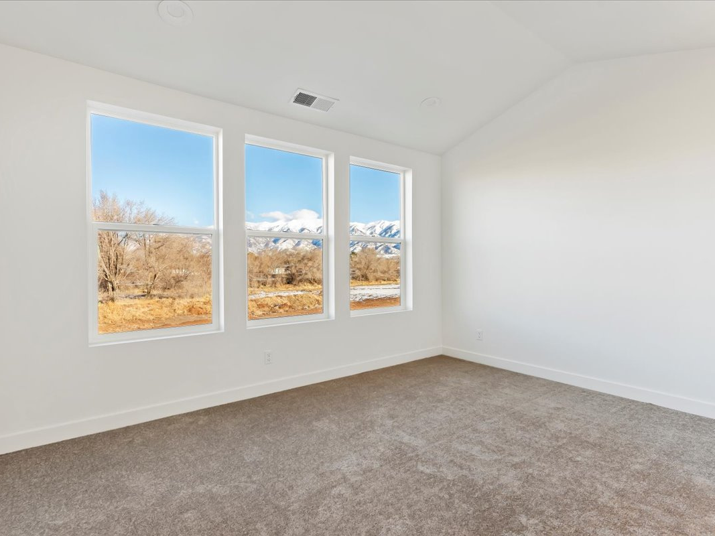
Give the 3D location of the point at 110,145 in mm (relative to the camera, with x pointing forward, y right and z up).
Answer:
(3062, -1915, 956)

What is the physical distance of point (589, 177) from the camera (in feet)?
12.1

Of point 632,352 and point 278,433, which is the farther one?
point 632,352

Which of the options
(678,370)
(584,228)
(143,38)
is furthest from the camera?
(584,228)

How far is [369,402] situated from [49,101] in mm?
3278

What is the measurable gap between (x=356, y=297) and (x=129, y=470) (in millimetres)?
2695

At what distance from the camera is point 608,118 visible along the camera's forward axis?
3521mm

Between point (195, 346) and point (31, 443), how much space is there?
1.15 m

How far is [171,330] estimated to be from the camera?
3.30m

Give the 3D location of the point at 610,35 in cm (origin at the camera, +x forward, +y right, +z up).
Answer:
(301, 201, 185)

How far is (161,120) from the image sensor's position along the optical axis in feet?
10.6

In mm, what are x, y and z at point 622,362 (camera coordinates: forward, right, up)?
(3458, 2420, -865)

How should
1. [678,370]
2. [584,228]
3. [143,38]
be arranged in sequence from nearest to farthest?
1. [143,38]
2. [678,370]
3. [584,228]

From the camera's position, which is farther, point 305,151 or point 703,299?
point 305,151

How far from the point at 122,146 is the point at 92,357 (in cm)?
163

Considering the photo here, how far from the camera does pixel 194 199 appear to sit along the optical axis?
11.3 feet

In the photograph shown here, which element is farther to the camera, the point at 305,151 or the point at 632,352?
the point at 305,151

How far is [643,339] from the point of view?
3.33 metres

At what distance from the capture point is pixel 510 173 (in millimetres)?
4325

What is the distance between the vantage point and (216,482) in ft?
7.10

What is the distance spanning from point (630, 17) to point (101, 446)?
4739 mm

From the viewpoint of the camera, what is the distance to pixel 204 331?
342cm

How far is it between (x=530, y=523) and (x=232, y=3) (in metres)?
3.41
